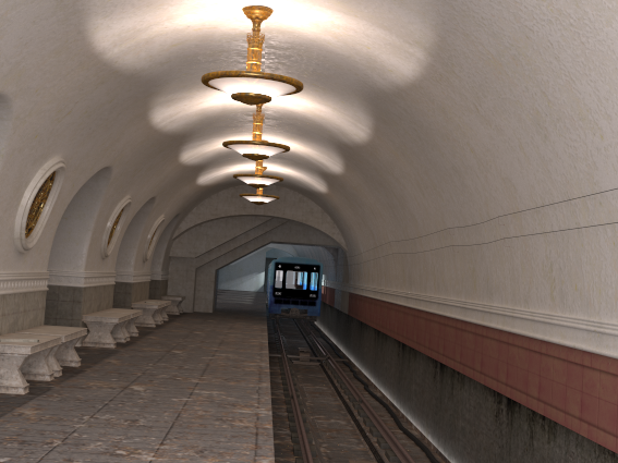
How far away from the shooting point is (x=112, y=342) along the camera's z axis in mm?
15993

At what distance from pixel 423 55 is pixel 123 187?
8787 mm

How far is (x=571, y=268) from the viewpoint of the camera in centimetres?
819

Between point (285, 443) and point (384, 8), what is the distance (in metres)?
7.57

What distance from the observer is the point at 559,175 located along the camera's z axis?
313 inches

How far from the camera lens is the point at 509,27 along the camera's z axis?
7030 millimetres

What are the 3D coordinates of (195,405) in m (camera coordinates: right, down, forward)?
(-1.17, 1.80, 10.04)

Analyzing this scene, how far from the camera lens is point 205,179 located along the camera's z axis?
2394cm

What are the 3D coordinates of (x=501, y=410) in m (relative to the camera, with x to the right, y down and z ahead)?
(2.13, 1.98, 10.80)

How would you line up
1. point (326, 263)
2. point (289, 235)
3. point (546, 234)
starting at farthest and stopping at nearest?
point (326, 263), point (289, 235), point (546, 234)

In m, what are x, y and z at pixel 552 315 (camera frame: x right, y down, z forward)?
(2.18, 0.75, 8.73)

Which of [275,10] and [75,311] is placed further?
[75,311]

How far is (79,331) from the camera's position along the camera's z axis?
12582 millimetres

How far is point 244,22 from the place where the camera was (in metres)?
9.99

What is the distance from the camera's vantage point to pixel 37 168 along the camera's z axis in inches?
434

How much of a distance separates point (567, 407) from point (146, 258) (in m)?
16.3

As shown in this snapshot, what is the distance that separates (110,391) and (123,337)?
6655 millimetres

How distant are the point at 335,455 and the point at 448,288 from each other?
292cm

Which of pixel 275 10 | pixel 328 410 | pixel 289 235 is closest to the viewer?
pixel 275 10

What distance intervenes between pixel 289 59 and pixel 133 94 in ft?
6.54

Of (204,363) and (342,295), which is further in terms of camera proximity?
(342,295)

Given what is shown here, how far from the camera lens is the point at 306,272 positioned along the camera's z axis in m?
40.4

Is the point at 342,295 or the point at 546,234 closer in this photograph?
the point at 546,234
